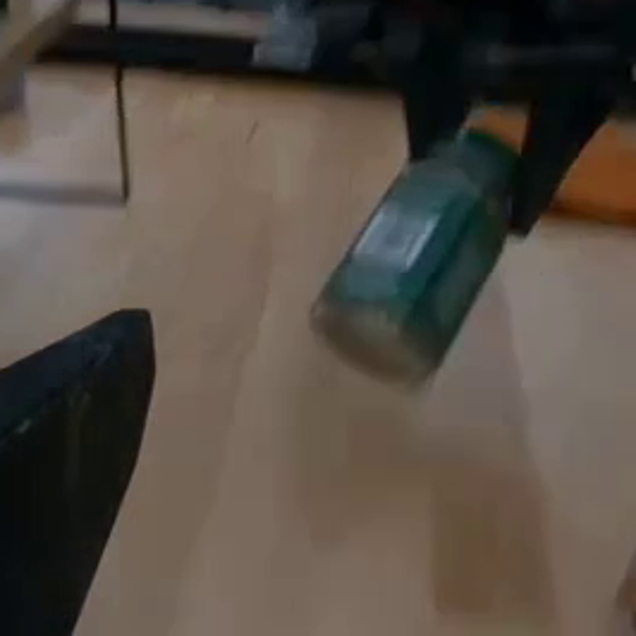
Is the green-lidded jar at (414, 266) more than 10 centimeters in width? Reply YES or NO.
NO
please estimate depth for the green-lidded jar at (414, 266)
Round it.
29 centimeters
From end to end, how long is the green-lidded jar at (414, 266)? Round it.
11 centimeters
